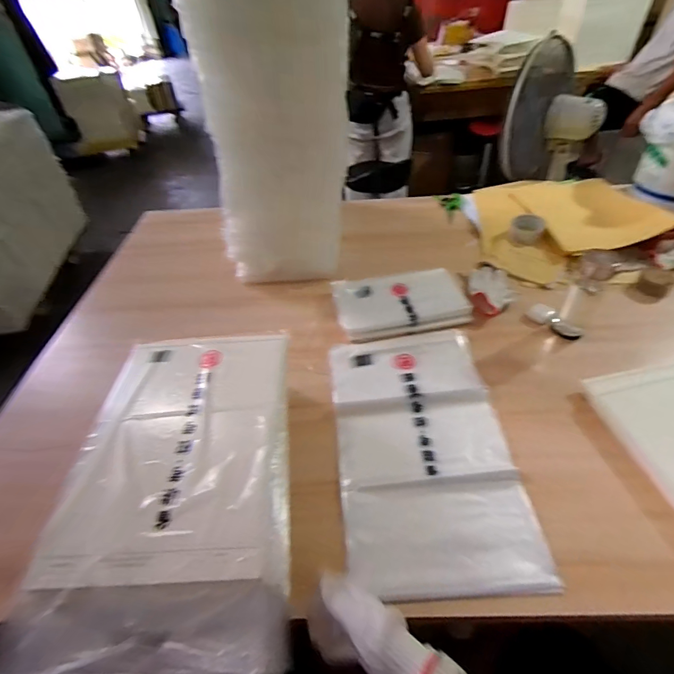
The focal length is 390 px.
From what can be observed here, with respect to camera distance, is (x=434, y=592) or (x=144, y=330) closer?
(x=434, y=592)

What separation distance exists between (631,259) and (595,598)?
0.863m

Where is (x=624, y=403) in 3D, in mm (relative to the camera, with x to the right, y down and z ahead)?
(535, 123, 732)

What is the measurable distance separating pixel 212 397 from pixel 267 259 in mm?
534

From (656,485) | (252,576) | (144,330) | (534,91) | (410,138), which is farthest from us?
(410,138)

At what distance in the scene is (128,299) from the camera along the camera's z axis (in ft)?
3.862

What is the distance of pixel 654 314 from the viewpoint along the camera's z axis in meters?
0.934

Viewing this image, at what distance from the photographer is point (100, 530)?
46.3 centimetres

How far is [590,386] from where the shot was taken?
75.7cm

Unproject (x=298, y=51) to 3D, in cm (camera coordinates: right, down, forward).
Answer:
(-6.5, -48.5, 66.9)

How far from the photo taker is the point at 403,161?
2225 mm

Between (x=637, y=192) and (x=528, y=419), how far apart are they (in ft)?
3.438

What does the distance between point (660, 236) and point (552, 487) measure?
78.1 cm

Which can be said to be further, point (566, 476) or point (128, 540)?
point (566, 476)

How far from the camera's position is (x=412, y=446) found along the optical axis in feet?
2.293

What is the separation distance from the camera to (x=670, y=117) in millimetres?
1081

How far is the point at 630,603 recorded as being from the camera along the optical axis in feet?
1.657

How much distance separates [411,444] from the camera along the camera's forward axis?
0.701 m

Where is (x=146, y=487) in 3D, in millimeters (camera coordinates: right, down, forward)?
(-240, 190, 498)

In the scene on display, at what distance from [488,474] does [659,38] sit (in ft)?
8.099

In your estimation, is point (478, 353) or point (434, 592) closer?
point (434, 592)

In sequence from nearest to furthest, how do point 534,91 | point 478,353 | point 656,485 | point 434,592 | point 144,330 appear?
point 434,592
point 656,485
point 478,353
point 144,330
point 534,91

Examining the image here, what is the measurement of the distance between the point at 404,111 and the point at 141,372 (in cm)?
218.9
